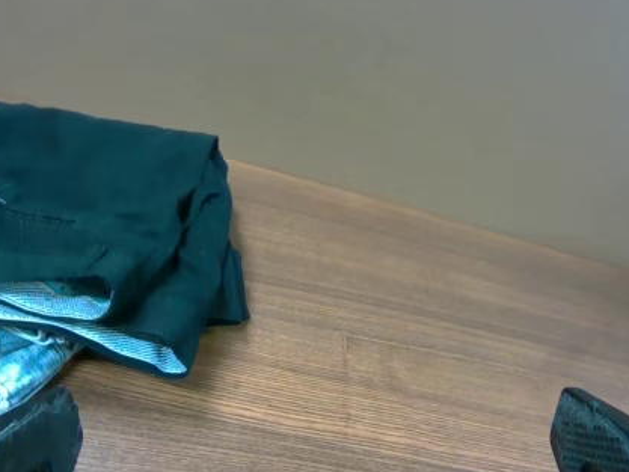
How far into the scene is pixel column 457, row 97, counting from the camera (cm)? 56.6 cm
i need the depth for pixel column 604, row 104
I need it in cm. 56.4 cm
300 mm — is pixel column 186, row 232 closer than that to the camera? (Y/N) N
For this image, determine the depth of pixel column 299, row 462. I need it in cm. 27.8 cm
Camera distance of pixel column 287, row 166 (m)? 0.621 m
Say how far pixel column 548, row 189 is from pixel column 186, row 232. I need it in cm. 48.0 cm
